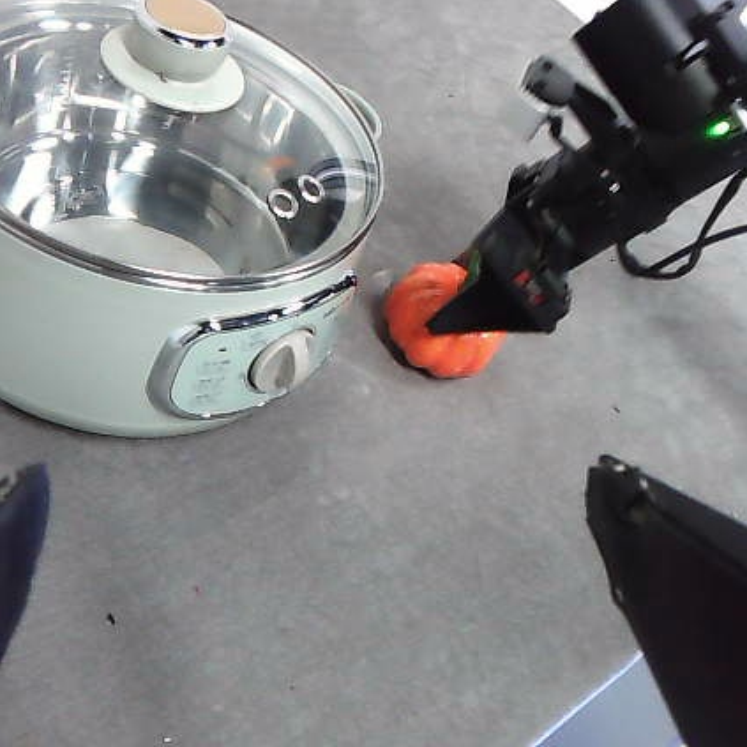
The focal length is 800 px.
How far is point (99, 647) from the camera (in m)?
0.373
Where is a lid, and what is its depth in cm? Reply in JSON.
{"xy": [129, 173], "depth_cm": 52.3}
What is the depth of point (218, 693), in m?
0.376
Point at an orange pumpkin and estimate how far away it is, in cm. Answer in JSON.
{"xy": [447, 357], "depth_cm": 53.6}
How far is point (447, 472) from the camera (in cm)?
50.5
